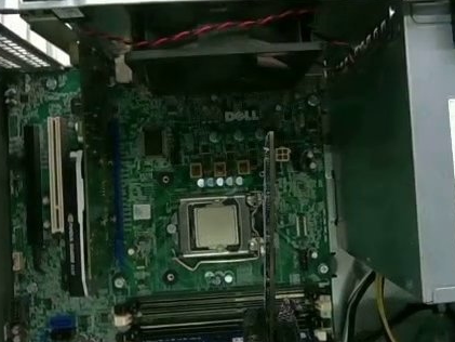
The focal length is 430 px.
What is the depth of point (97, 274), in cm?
27.6
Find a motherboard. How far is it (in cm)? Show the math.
Position in the image: (139, 216)
Edge pixels: (12, 236), (330, 233)
Span in pixels = √((330 − 12)² + (236 − 233)²) = 318 px
Physical span ≈ 24.5 cm
Distance = focal length × physical span ÷ span in pixels = 430 × 24.5 ÷ 318 = 33.1 cm
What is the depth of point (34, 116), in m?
0.33
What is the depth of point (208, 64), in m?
0.21
